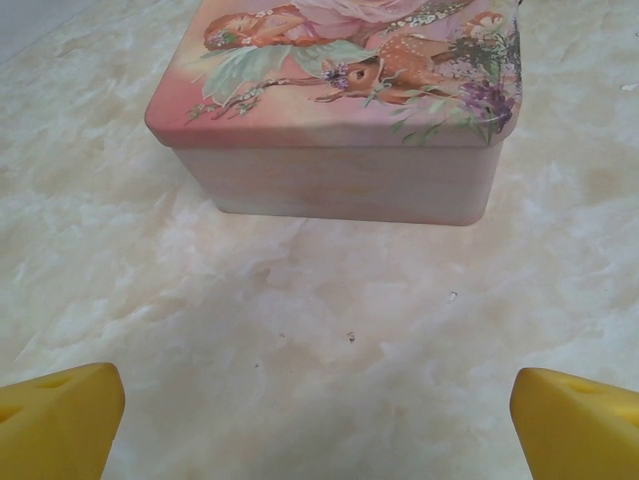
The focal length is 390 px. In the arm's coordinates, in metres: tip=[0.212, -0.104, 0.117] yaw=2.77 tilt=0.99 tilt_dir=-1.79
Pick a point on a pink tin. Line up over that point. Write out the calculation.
Pink tin: at (326, 109)
Where the gripper would land: (364, 427)
Error right in the picture ~ -0.001 m
Error up in the picture ~ 0.120 m
Picture right, in the arm's axes = (cos(yaw), sin(yaw)) = (cos(2.77), sin(2.77)) = (-0.932, 0.363)
Picture up, in the arm's axes = (-sin(yaw), cos(yaw)) = (-0.363, -0.932)
Move = error right * picture right + error up * picture up = -0.001 * (-0.932, 0.363) + 0.120 * (-0.363, -0.932) = (-0.043, -0.112) m
Target = tip + move = (0.212, -0.104) + (-0.043, -0.112) = (0.169, -0.216) m
Distance to move = sqrt((-0.043)**2 + (-0.112)**2) = 0.120 m
Lined up before moving (within 0.02 m)? 0.120 >= 0.02, so no
